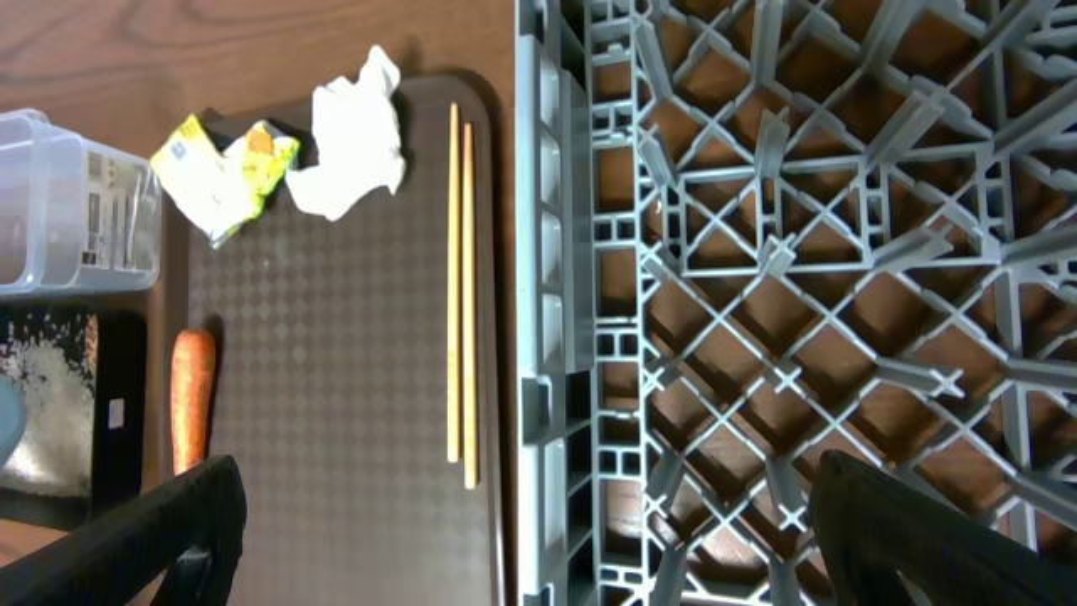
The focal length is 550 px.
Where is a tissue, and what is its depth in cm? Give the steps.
Location: (354, 115)
Opposite edges: (331, 219), (384, 52)
Apparent size = sqrt((384 - 331)**2 + (219 - 52)**2) = 175 px
True size ~ 12.2 cm
Depth = focal length * true size / apparent size = 550 * 12.2 / 175 = 38.3 cm
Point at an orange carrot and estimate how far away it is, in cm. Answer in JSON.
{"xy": [196, 347], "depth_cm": 41.9}
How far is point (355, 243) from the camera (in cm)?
39.5
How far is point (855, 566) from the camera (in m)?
0.078
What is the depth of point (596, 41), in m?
0.332
